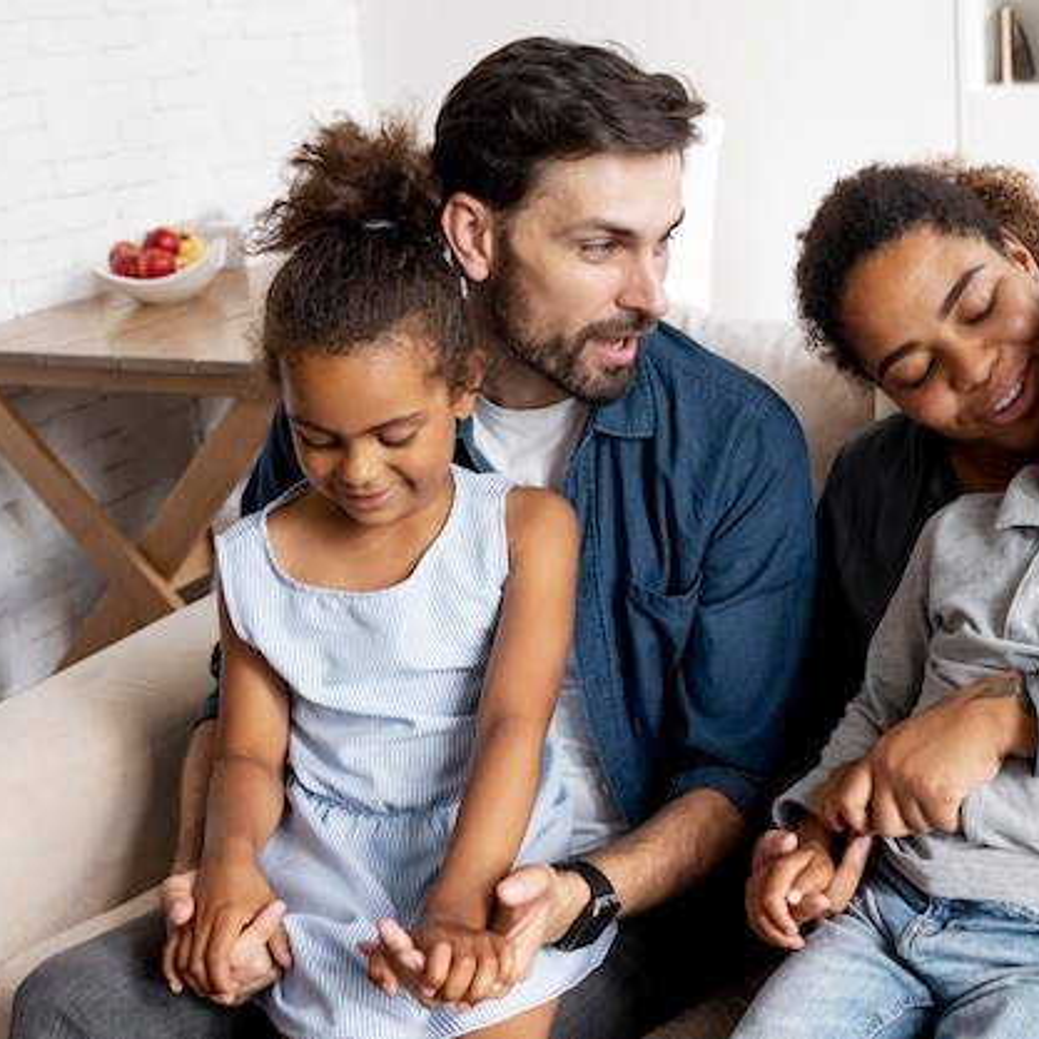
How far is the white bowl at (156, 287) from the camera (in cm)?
336.5
